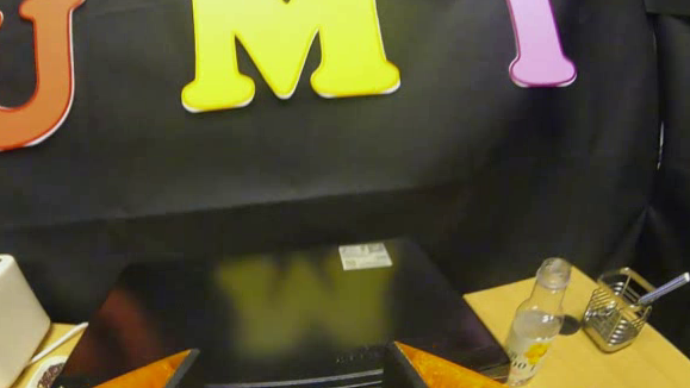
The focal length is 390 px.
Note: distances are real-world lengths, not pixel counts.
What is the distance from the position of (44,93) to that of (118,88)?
5.07 inches

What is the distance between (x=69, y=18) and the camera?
0.404 meters

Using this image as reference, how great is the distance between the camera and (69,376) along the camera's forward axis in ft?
0.587

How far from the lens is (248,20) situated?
488 mm

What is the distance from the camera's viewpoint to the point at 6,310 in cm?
34.2

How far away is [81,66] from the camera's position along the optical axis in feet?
1.423

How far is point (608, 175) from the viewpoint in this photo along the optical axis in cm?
66.2

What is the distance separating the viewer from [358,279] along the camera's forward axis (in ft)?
1.057

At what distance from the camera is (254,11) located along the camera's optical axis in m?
0.486

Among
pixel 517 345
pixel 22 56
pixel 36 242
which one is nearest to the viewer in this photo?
pixel 517 345

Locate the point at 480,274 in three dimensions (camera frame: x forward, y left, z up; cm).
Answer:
(67.6, -26.1, -17.0)

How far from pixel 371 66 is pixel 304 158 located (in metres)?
0.190

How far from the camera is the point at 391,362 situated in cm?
13.6

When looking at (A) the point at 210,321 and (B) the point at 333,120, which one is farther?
(B) the point at 333,120

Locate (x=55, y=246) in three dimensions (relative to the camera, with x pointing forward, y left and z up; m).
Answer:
(0.481, 0.465, -0.100)

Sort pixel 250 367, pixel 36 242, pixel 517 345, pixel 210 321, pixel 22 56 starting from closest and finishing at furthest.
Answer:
pixel 250 367
pixel 210 321
pixel 517 345
pixel 22 56
pixel 36 242

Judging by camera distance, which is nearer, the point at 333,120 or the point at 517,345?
the point at 517,345

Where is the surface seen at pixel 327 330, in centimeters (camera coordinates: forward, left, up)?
(25.2, 1.0, -10.9)

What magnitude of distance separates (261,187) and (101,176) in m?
0.246

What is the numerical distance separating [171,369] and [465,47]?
0.622 m

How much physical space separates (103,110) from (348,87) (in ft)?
1.206

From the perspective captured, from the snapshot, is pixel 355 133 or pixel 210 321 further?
pixel 355 133

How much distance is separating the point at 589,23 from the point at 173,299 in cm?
83.5
